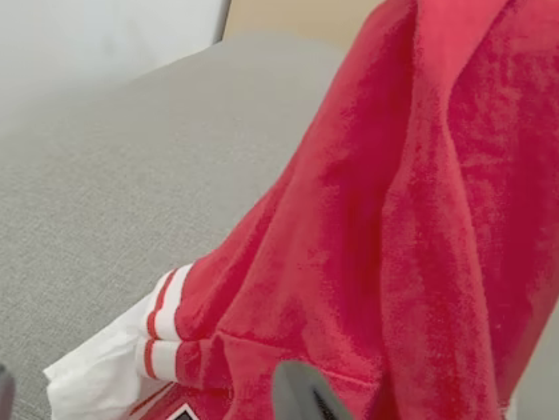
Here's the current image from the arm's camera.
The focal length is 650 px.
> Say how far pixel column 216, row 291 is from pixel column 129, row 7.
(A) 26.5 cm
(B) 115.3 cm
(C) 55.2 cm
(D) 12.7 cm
(B) 115.3 cm
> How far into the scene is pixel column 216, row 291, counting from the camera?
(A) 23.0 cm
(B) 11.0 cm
(A) 23.0 cm
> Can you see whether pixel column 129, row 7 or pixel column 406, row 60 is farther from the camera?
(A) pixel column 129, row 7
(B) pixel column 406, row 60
(A) pixel column 129, row 7
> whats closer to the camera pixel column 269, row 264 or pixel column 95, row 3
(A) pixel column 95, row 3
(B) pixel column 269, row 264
(B) pixel column 269, row 264
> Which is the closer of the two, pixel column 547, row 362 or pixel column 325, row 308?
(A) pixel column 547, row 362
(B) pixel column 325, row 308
(B) pixel column 325, row 308
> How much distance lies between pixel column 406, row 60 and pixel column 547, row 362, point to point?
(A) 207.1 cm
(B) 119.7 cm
(B) 119.7 cm
